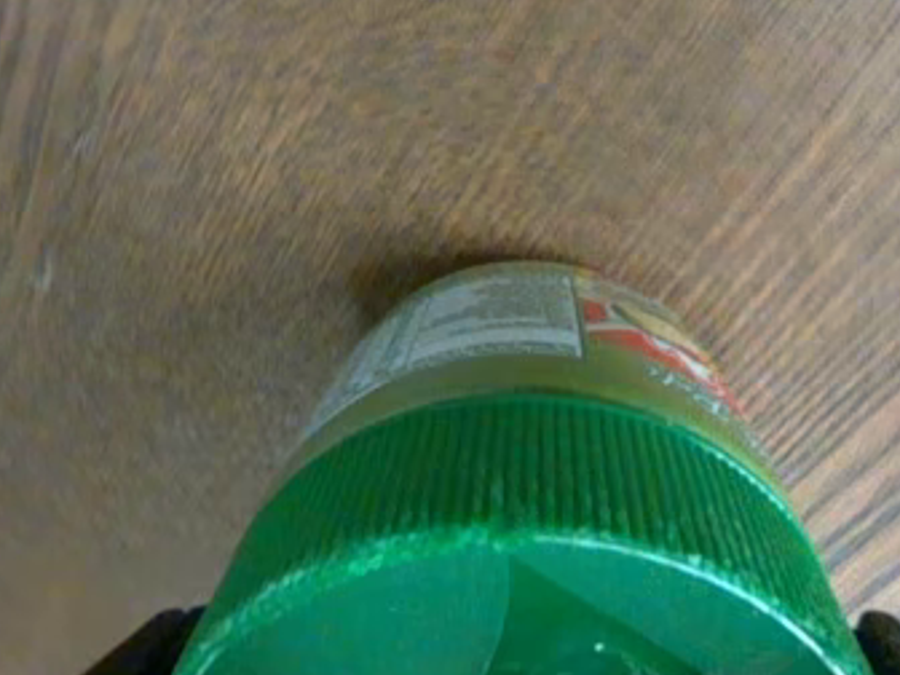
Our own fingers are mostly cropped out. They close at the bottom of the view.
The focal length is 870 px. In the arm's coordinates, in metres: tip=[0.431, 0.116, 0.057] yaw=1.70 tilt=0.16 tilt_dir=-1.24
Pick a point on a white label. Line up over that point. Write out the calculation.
White label: pixel (504, 312)
Where the gripper would land: (565, 387)
Offset right in the picture ≈ -0.004 m
Offset up in the picture ≈ 0.029 m
Picture right, in the arm's axes = (cos(yaw), sin(yaw)) = (cos(1.70), sin(1.70)) = (-0.129, 0.992)
Picture up, in the arm's axes = (-sin(yaw), cos(yaw)) = (-0.992, -0.129)
Move = offset right × picture right + offset up × picture up = -0.004 × (-0.129, 0.992) + 0.029 × (-0.992, -0.129) = (-0.028, -0.008) m
Goal = tip + move = (0.431, 0.116) + (-0.028, -0.008) = (0.403, 0.108) m
Distance to move = √((-0.028)² + (-0.008)²) = 0.029 m
Lined up before the move (within 0.02 m)? 0.029 ≥ 0.02, so no
